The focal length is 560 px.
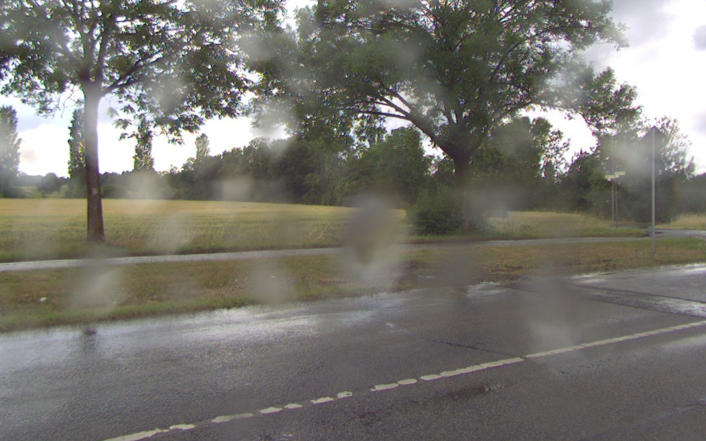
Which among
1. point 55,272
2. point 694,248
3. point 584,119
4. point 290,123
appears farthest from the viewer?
point 584,119

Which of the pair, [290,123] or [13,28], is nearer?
[13,28]

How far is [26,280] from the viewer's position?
8.90 m

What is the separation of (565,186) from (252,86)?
60094mm

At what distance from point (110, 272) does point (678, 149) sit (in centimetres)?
6428

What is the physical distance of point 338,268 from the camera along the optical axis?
11471 mm

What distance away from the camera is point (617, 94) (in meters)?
22.5

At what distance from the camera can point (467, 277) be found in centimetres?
1027

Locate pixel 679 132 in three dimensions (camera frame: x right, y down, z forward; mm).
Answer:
(32568, -8642, 60442)

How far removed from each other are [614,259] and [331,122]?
359 inches

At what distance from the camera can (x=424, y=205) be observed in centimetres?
2189

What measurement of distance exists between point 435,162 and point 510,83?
173 feet

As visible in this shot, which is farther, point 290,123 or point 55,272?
point 290,123

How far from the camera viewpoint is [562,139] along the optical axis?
228ft

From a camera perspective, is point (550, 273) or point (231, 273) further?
point (550, 273)

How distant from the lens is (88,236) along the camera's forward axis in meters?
15.1

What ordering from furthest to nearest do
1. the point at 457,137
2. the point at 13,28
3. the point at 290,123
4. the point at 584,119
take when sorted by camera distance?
the point at 584,119 > the point at 457,137 > the point at 290,123 > the point at 13,28

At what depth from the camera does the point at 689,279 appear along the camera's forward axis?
1056 cm

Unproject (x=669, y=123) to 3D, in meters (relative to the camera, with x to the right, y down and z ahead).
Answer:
(32.38, -9.70, 61.82)

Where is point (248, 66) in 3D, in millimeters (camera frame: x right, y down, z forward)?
(-2811, -3998, 14790)

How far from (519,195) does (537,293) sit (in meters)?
64.5

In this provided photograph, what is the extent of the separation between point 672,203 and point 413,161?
30289 mm

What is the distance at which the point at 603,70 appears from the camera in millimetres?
24520
